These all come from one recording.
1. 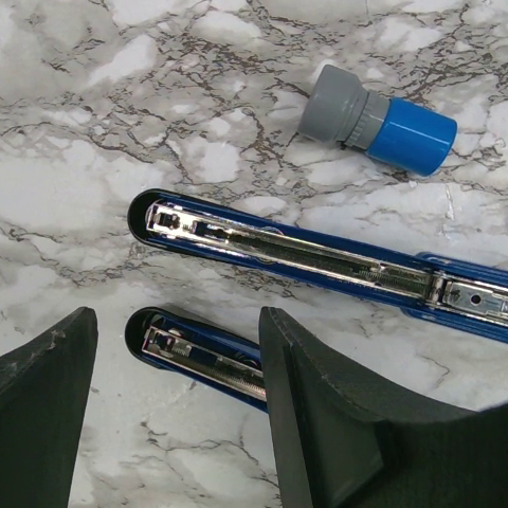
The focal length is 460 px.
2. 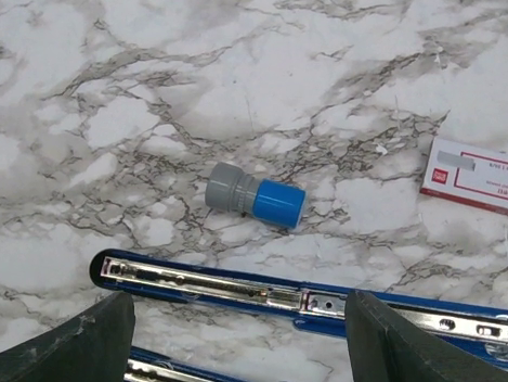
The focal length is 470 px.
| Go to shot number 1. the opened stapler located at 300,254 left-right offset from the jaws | right by 2.0 inches |
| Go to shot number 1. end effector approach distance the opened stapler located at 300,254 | 2.1 inches |
